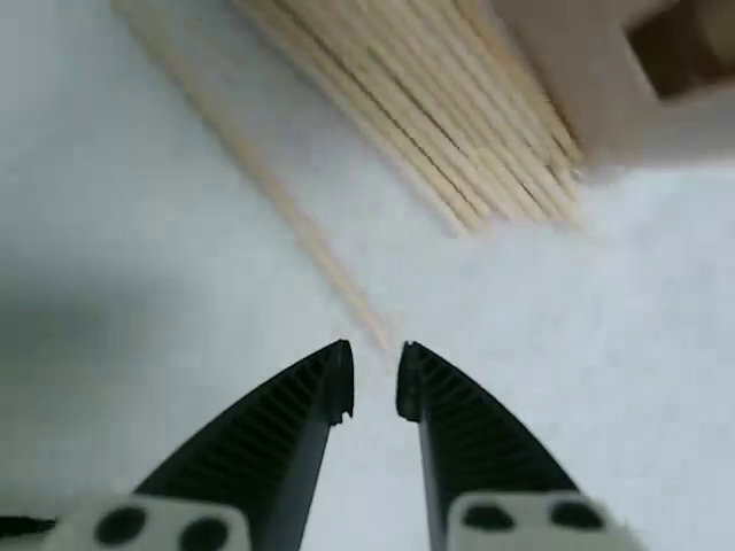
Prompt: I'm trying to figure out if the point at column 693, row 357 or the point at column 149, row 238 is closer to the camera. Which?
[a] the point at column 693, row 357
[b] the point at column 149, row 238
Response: b

